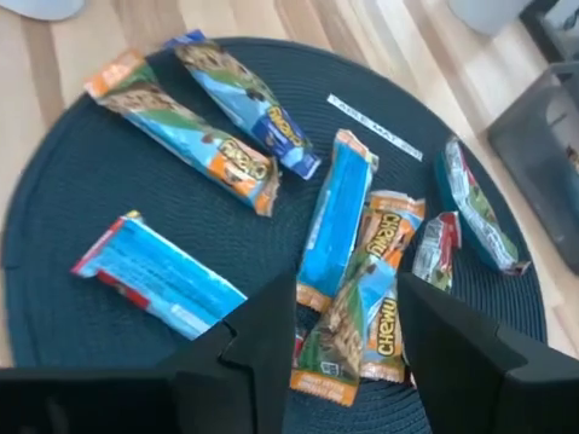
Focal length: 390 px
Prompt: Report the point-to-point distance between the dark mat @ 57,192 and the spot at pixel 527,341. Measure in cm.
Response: 23 cm.

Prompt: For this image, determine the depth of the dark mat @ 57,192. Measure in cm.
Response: 22 cm.

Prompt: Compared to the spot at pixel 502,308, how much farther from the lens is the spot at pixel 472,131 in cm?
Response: 9 cm.

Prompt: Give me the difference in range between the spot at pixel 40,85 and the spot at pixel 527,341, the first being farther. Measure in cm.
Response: 19 cm.

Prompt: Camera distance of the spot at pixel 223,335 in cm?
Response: 7 cm.

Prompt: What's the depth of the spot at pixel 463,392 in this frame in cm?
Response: 7 cm.

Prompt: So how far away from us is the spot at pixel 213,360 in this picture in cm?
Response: 6 cm.

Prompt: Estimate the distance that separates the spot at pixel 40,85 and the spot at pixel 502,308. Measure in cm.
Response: 36 cm.

